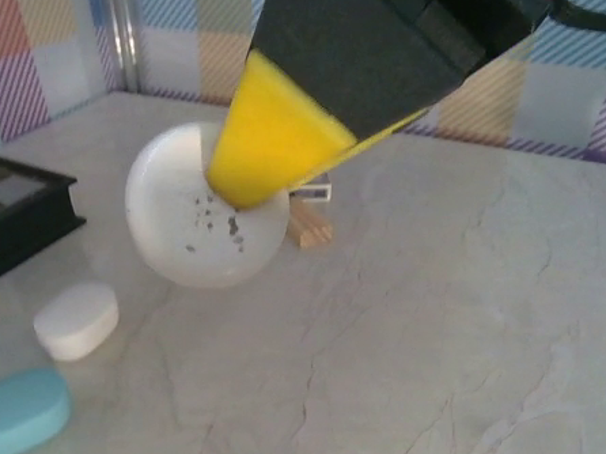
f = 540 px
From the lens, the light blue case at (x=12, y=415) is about 27.6 cm away.
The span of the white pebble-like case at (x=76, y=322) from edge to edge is 5.7 cm.
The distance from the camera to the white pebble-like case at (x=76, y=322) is 33.1 cm.
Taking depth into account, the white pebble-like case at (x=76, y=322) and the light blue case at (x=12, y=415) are 7.4 cm apart.
